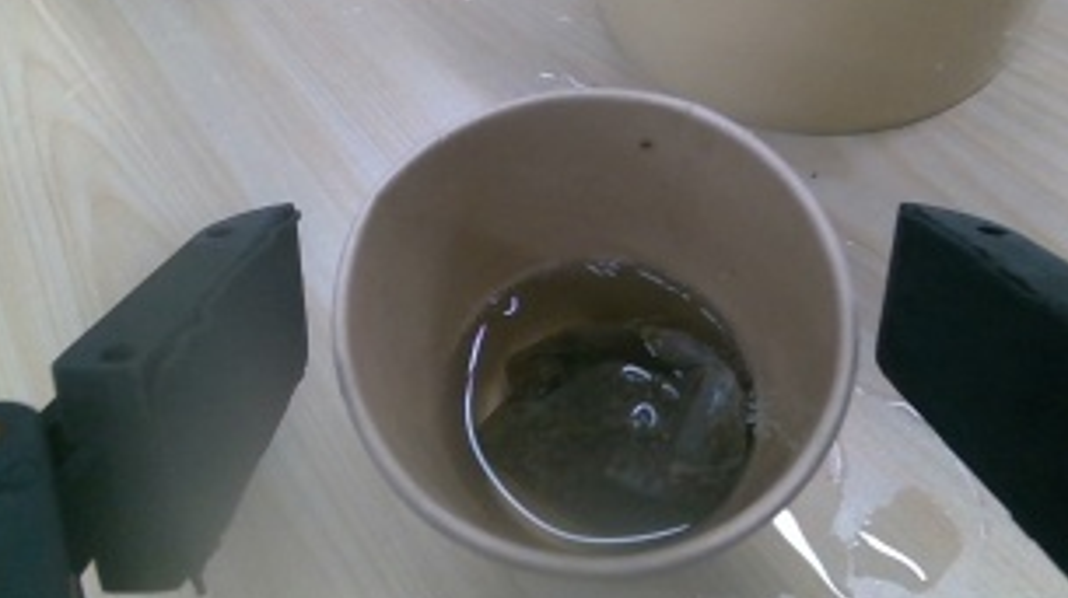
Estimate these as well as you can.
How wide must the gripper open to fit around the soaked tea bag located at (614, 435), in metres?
0.052 m
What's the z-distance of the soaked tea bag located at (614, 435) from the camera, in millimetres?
145 mm
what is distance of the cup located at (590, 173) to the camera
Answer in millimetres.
139 mm
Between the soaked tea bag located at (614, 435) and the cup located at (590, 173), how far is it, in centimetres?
5.0 cm
